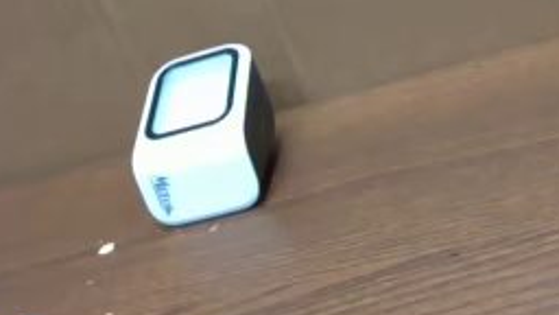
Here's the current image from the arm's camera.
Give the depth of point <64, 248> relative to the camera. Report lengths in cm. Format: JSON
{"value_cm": 60}
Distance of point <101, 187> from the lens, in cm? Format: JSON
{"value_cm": 68}
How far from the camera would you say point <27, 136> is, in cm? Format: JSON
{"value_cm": 75}
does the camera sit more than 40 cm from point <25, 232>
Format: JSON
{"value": true}
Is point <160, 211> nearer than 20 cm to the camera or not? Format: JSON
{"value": false}
